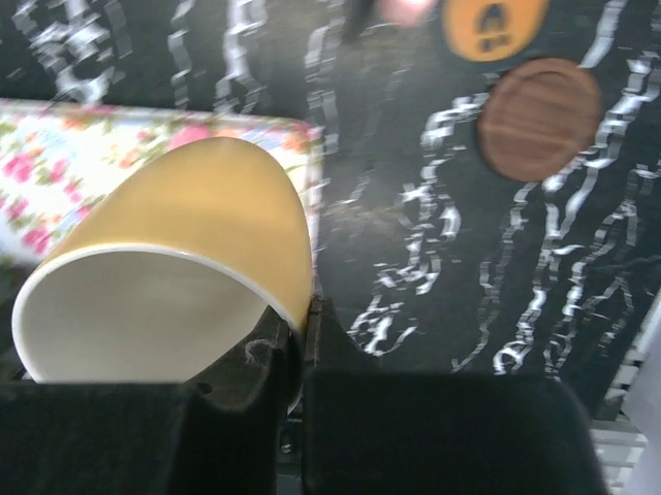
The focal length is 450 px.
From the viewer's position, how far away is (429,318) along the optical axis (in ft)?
1.29

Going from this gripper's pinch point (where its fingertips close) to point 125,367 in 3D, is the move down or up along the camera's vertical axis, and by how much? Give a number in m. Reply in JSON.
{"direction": "down", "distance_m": 0.020}

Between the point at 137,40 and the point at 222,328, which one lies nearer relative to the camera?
the point at 222,328

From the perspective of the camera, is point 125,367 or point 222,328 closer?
point 125,367

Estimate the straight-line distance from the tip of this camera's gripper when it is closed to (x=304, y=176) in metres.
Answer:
0.20

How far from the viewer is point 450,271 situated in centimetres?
37.7

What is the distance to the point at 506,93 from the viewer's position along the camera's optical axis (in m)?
0.32

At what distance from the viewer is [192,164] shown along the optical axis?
0.13 meters

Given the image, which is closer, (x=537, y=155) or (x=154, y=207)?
(x=154, y=207)

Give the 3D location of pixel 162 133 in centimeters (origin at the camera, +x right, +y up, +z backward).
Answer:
(-11.7, 7.9, -31.1)

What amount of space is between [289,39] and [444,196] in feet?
0.53

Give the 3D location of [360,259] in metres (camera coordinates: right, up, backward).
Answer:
(0.025, -0.010, -0.365)

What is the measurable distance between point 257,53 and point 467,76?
5.81 inches

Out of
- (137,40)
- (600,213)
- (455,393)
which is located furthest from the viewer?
(600,213)

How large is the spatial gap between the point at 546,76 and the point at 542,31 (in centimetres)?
3.1

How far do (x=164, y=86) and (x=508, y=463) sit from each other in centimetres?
32.5

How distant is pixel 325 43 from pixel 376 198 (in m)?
0.12

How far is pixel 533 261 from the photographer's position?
1.248 feet

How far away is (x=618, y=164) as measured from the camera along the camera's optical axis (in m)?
0.35

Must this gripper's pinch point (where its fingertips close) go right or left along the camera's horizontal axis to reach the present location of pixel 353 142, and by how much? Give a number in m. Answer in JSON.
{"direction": "right", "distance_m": 0.026}

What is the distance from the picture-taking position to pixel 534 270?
384 mm

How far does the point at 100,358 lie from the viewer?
0.460 ft

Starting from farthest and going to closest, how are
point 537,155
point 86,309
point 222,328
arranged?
point 537,155 → point 222,328 → point 86,309

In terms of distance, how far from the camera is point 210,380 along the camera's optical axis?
0.08 m

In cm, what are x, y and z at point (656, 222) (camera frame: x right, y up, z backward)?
(27.5, 2.1, -37.7)

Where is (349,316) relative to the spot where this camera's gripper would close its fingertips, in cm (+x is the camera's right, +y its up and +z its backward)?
(2.6, -4.0, -23.5)

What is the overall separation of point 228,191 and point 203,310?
0.06 m
